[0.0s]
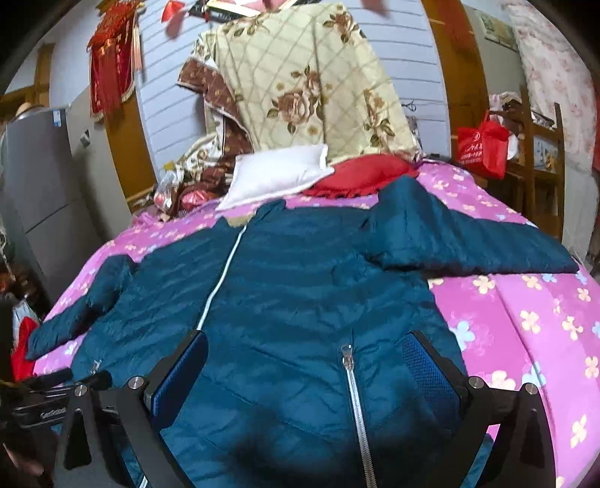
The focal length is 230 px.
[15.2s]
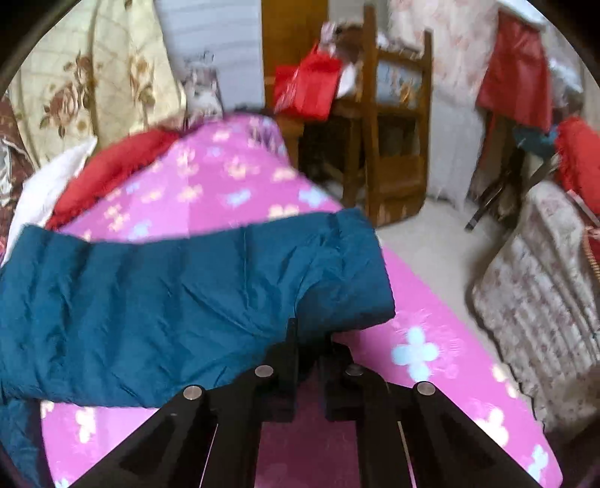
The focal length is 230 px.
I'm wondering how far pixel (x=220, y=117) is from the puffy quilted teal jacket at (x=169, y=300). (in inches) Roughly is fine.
I get 30 inches.
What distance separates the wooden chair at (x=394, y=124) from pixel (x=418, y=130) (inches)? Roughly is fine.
Around 5 inches.
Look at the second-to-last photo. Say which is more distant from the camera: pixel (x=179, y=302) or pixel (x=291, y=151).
That would be pixel (x=291, y=151).
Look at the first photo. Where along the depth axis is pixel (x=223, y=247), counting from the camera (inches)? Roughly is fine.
18 inches or so.
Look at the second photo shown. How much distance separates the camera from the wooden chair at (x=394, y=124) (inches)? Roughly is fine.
32 inches.
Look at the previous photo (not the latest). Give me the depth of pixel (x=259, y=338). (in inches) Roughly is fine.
I'd say 9 inches.
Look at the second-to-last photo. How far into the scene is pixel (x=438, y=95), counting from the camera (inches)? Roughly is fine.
Depth: 34 inches.
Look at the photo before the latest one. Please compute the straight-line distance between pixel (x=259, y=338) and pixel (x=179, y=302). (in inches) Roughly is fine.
Around 7 inches, point to point.
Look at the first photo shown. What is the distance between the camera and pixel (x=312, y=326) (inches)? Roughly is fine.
Looks like 9 inches.
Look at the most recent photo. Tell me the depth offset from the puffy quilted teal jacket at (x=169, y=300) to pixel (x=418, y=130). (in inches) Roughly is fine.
25 inches behind.
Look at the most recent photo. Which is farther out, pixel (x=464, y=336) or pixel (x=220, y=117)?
I think pixel (x=220, y=117).
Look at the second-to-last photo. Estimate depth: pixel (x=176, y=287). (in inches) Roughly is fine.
It's roughly 14 inches from the lens.
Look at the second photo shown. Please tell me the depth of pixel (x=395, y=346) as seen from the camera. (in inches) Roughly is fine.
Roughly 6 inches.
